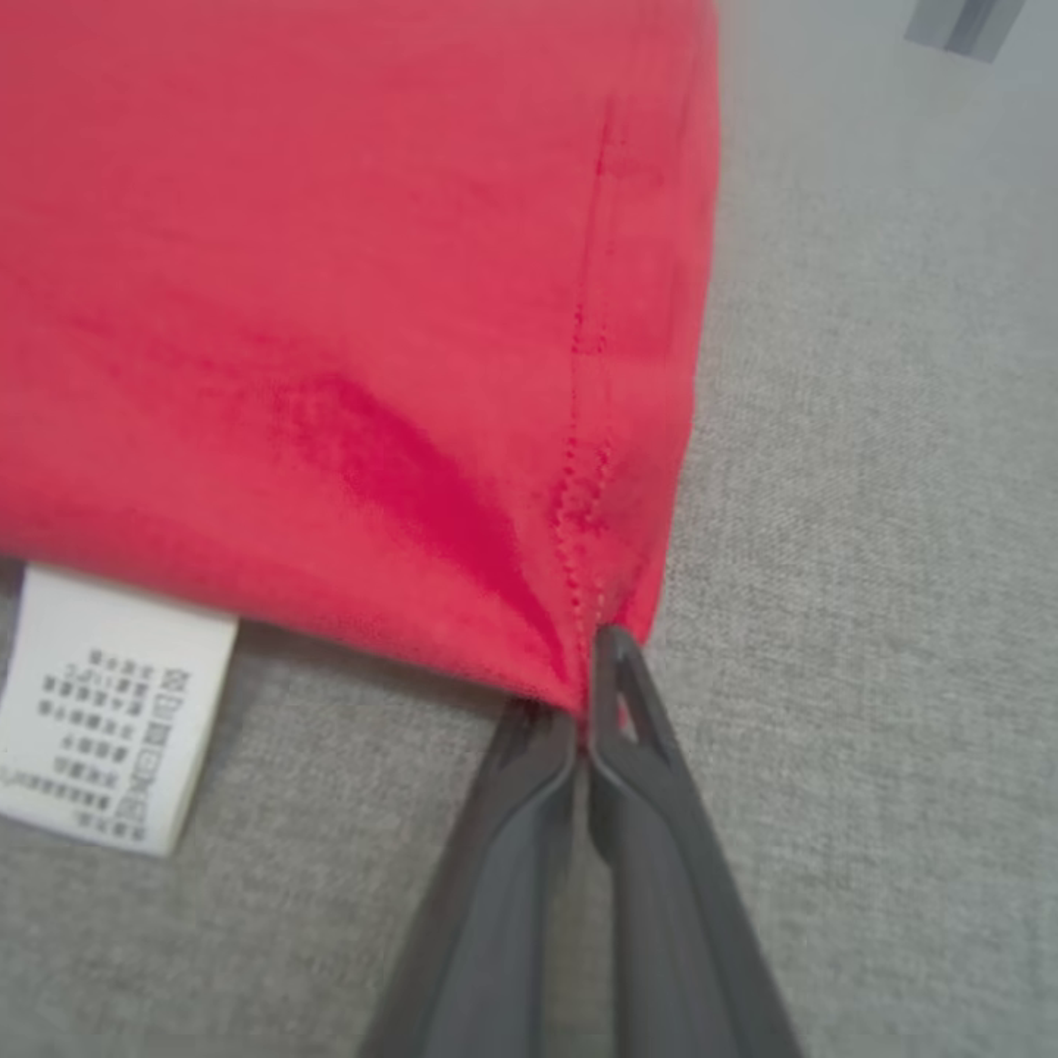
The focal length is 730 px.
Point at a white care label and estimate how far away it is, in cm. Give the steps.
Location: (100, 714)
Edge pixels: (67, 836), (135, 592)
Size in the image = sqrt((135 - 67)^2 + (836 - 592)^2) = 253 px
Physical size ≈ 2.9 cm
Distance = focal length * physical size / size in the image = 730 * 2.9 / 253 = 8.4 cm
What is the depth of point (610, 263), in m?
0.14
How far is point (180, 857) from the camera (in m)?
0.09
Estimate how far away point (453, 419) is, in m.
0.11
